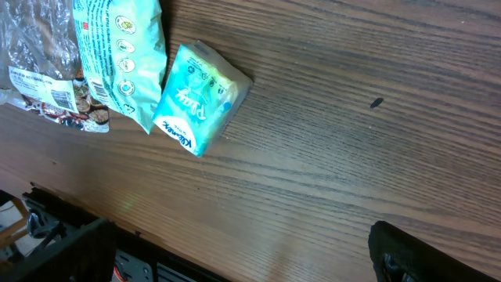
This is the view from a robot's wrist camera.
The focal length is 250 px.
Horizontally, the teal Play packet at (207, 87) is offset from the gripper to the left.
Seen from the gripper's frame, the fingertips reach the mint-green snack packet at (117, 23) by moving 9 centimeters left, 7 centimeters up and 11 centimeters forward.
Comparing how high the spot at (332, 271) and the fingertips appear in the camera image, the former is lower.
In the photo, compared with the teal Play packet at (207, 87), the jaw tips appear lower.
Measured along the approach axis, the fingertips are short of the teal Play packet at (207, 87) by 10 centimeters.
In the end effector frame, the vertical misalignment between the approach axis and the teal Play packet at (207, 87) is 3 centimeters up.
